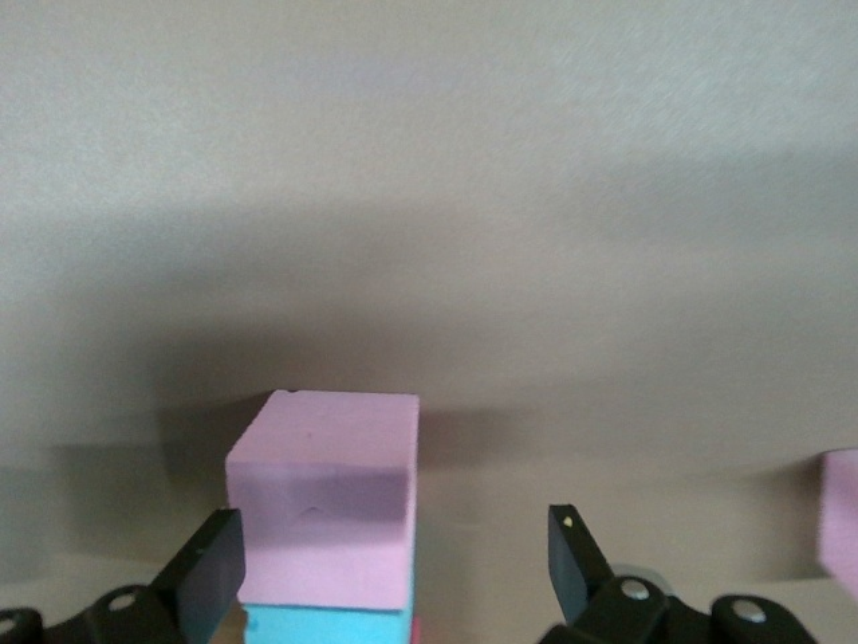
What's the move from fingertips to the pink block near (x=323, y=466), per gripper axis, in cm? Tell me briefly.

Shift 2.4 cm left, 1.3 cm up and 0.5 cm forward.

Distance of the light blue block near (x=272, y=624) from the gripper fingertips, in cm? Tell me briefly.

That's about 7.2 cm.

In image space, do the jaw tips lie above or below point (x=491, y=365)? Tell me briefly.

The jaw tips appear below point (x=491, y=365) in the photo.

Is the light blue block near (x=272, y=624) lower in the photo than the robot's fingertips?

Yes.

